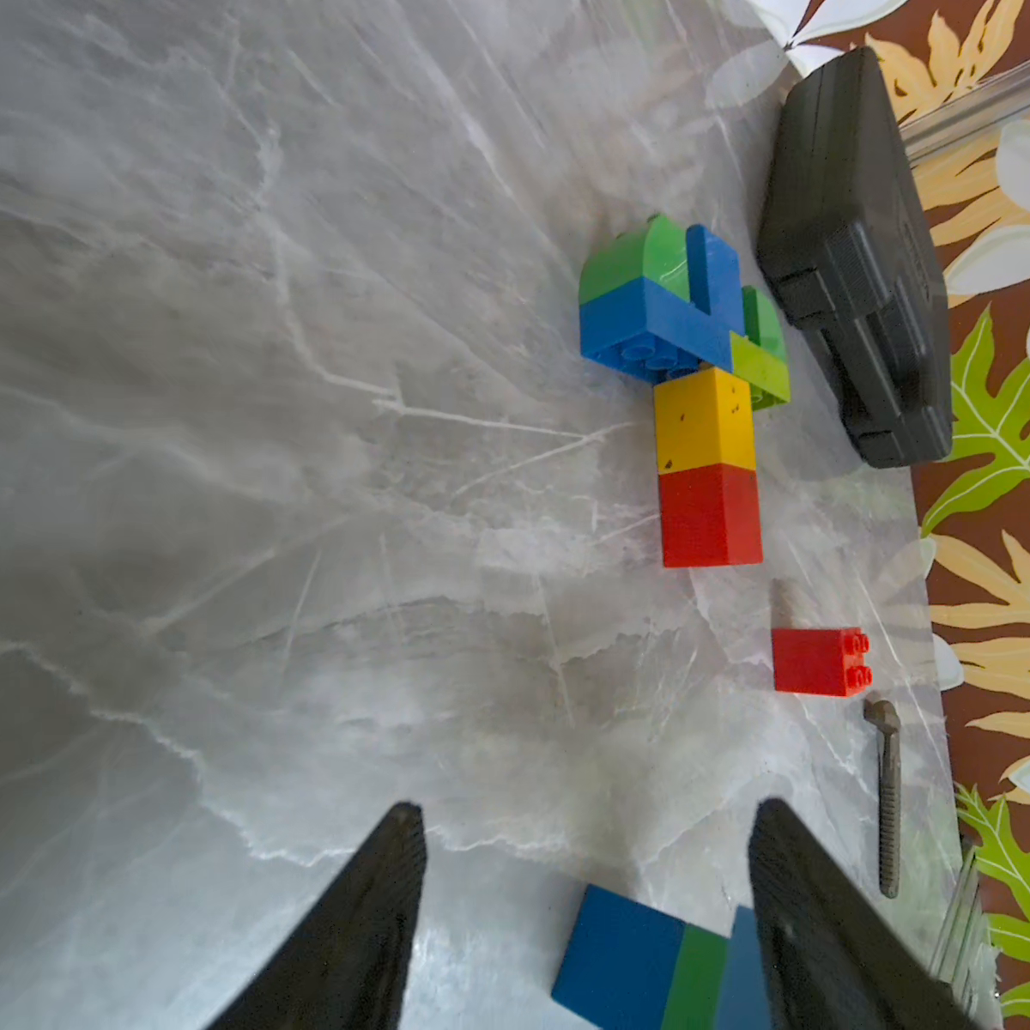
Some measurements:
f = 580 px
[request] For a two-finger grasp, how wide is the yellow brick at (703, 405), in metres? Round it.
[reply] I'd say 0.04 m.
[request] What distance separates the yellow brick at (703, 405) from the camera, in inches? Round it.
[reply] Roughly 10 in.
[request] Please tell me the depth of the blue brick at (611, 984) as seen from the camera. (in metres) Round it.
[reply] It's roughly 0.17 m from the lens.
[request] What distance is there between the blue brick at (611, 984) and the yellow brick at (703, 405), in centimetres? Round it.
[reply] Estimated: 19 cm.
